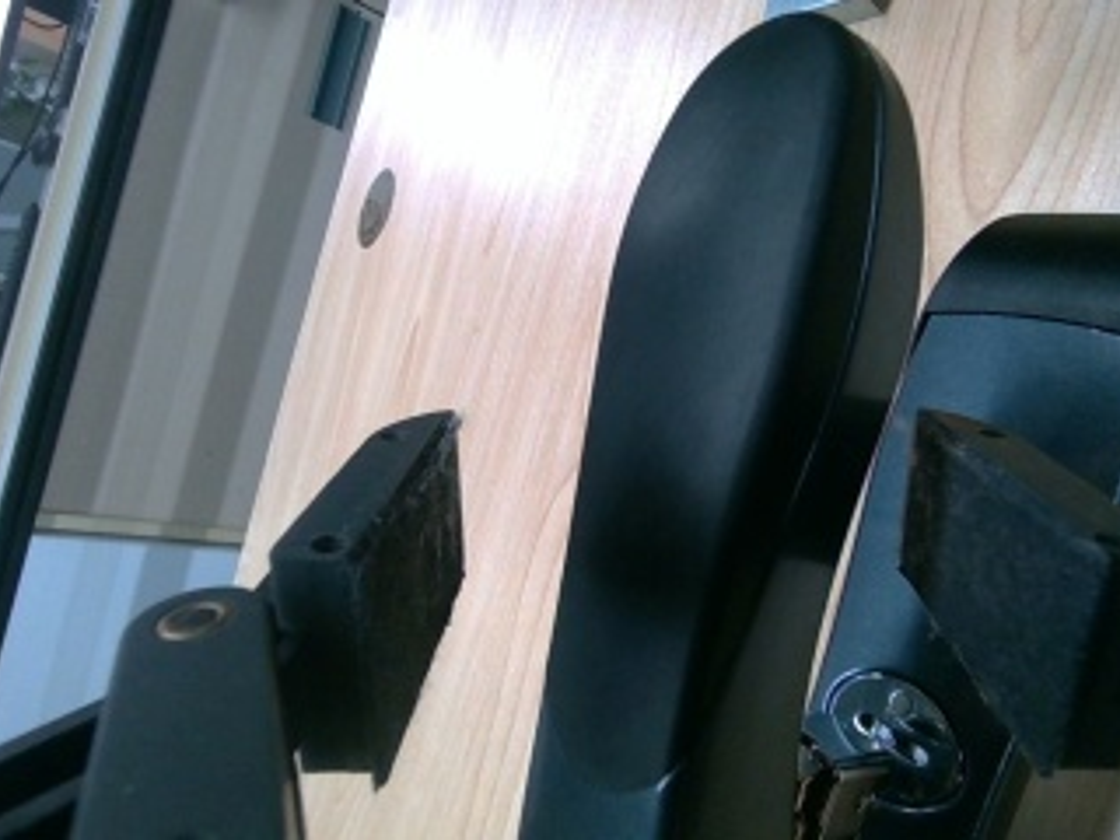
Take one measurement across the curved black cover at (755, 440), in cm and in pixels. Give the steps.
Actual span: about 3.4 cm
Endpoints: (592, 412), (864, 460)
Span in pixels = sqrt((864 - 592)^2 + (460 - 412)^2) = 276 px
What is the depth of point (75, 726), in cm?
6.2
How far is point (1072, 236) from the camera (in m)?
0.146
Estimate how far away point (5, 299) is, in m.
1.529
